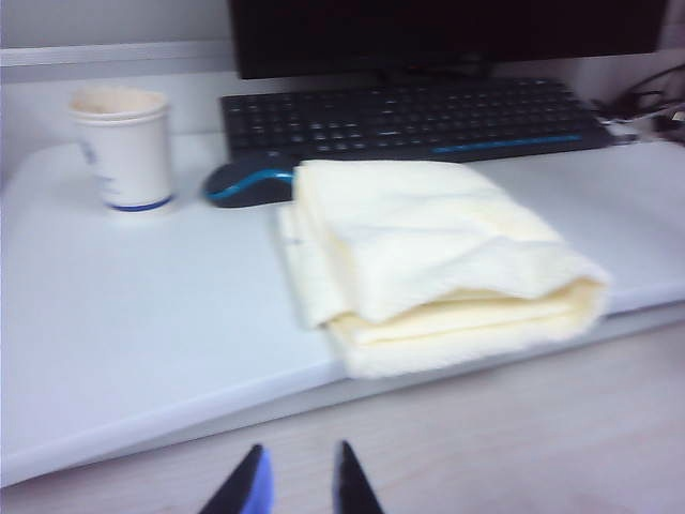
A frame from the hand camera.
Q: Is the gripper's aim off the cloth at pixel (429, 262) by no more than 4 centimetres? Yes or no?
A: no
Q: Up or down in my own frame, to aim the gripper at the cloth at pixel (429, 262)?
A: down
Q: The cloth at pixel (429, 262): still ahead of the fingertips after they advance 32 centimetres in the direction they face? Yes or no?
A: no
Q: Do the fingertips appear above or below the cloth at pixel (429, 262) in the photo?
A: below
